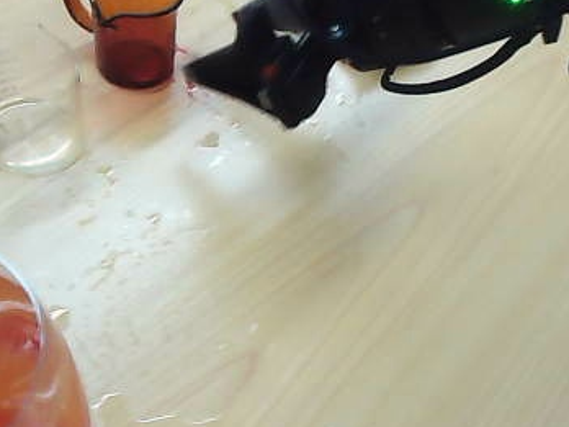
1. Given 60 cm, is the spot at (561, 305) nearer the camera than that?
Yes
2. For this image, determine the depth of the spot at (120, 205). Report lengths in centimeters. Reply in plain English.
Roughly 43.0 cm.
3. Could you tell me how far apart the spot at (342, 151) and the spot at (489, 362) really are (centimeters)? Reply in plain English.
It's about 16.3 cm.
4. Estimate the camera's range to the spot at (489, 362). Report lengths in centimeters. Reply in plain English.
Approximately 40.8 cm.
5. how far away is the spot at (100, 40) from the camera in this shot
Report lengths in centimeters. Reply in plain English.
Looks like 46.2 cm.
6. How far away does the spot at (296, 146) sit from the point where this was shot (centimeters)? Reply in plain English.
47.8 cm from the camera.
